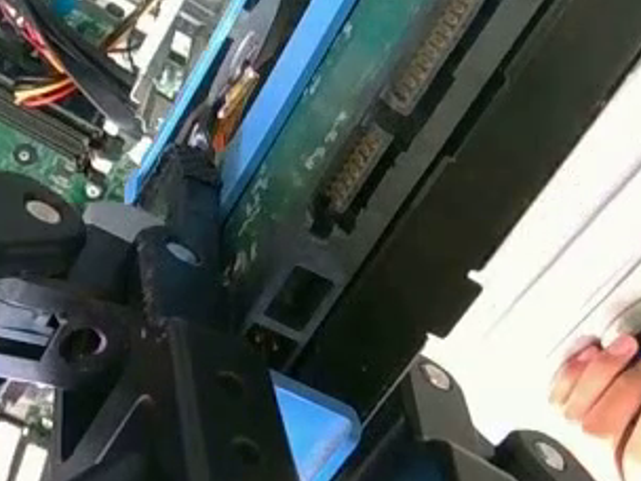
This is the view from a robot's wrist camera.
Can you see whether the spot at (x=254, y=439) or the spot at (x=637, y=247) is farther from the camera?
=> The spot at (x=637, y=247)
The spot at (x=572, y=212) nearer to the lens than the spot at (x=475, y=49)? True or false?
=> False
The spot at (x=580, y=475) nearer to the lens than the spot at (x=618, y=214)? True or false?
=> True
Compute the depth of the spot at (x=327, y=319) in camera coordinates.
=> 118 mm
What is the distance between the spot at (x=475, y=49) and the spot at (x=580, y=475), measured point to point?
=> 60 mm
